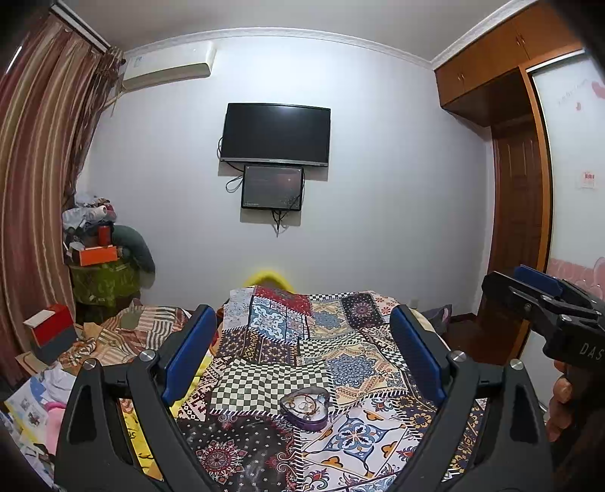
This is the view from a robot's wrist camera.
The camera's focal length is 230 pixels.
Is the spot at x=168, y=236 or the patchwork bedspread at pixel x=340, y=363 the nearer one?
the patchwork bedspread at pixel x=340, y=363
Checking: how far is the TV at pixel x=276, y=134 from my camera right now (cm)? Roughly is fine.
142cm
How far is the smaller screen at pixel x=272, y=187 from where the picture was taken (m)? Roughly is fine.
1.46m
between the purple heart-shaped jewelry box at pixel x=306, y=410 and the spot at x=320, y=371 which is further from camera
the spot at x=320, y=371
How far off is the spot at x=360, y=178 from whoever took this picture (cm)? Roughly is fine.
159cm
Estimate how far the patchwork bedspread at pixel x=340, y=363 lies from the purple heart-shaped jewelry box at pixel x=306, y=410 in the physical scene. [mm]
189mm
